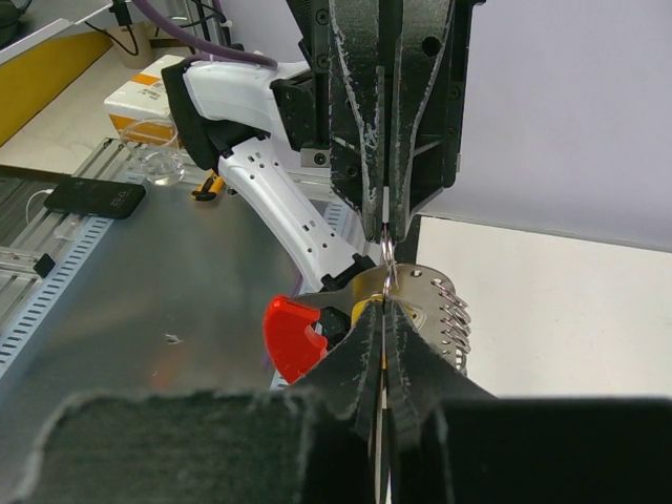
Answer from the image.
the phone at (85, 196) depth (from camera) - 0.746 meters
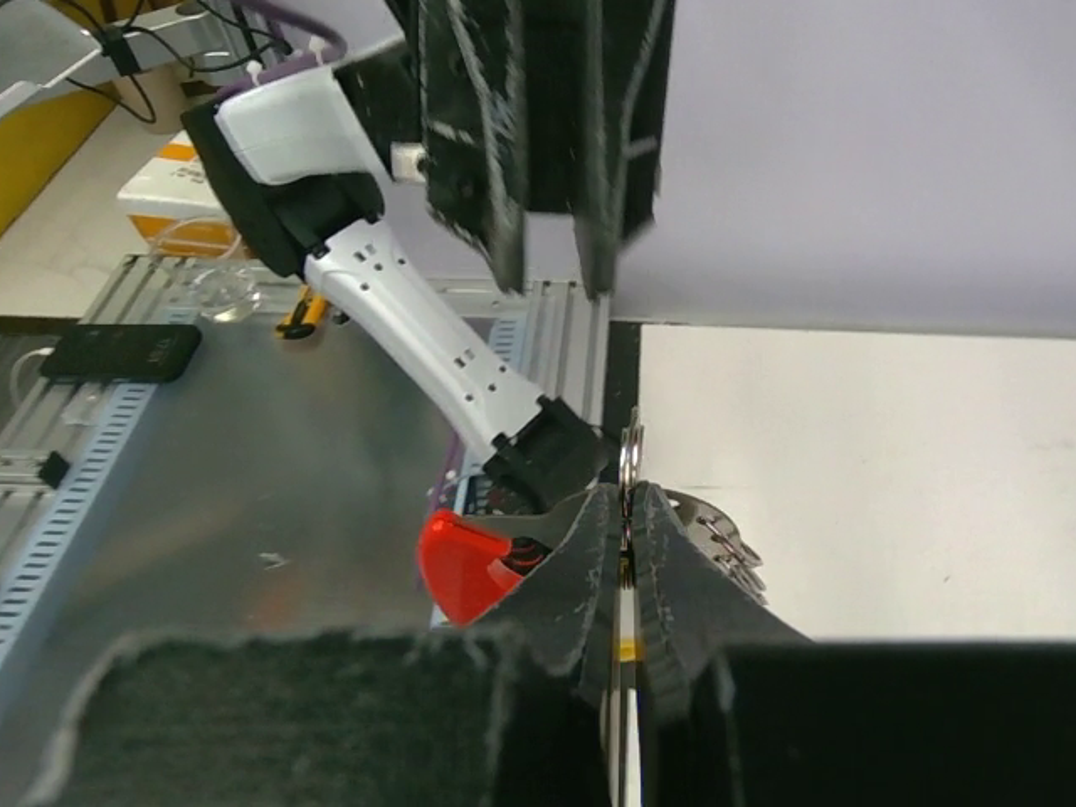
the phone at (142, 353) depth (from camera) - 0.748 meters
